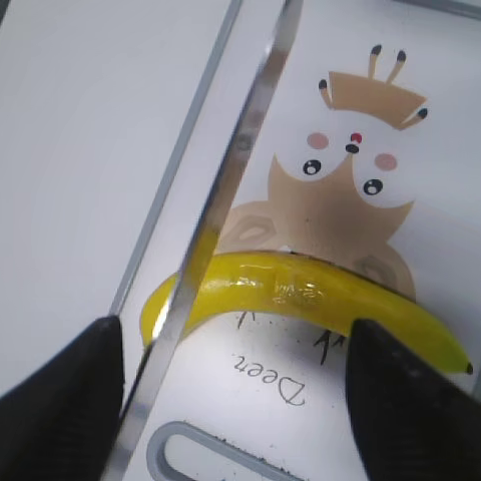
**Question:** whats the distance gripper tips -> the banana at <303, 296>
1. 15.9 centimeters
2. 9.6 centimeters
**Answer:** 1

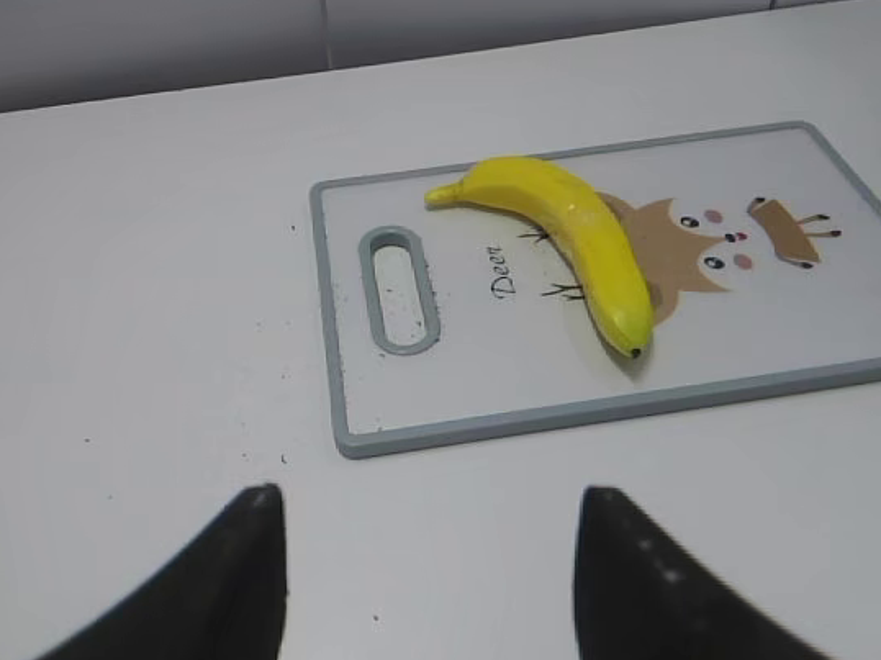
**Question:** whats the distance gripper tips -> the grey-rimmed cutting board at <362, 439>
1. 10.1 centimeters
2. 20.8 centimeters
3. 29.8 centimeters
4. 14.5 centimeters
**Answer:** 3

